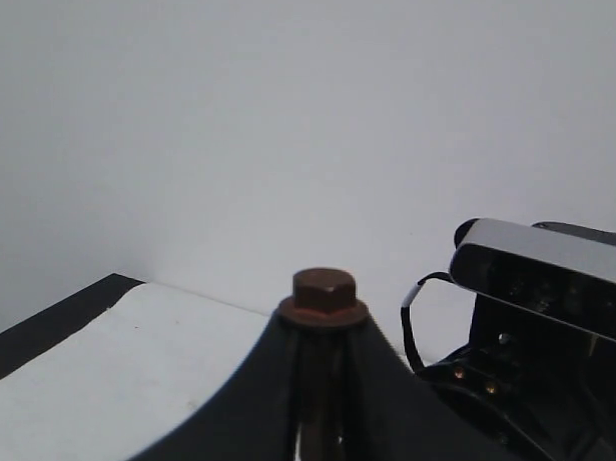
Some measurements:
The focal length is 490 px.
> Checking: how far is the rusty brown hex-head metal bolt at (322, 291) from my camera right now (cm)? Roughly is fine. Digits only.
10
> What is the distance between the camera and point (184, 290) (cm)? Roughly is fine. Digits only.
72
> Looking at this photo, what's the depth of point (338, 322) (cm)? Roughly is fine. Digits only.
10
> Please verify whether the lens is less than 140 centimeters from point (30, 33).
Yes
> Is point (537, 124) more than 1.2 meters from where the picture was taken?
No
